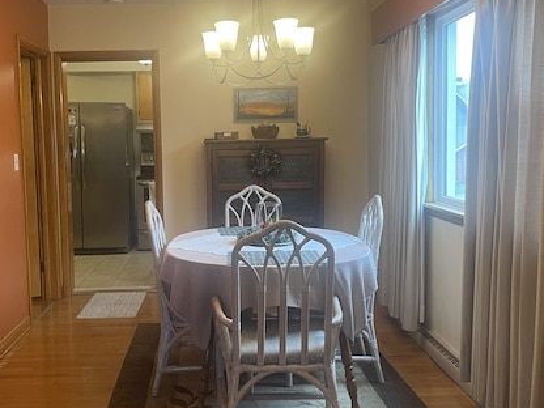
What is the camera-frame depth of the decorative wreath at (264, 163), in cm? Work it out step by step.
Edges: (264, 146), (264, 180)
True span across the view ≈ 26.6 cm
Span in the image = 180 − 146 = 34 px
Focal length ≈ 580 px
Distance from the camera = focal length × true span / span in the image = 580 × 26.6 / 34 = 453.8 cm
